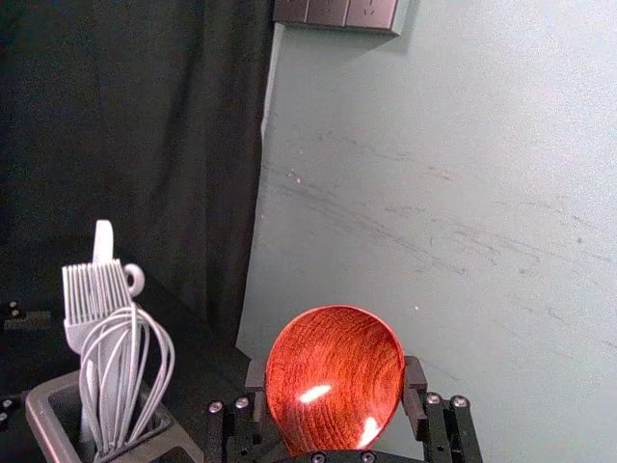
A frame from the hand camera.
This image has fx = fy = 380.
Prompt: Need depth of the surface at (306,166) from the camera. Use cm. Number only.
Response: 78.4

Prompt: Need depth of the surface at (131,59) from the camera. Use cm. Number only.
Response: 67.3

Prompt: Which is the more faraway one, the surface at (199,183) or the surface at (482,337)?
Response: surface at (199,183)

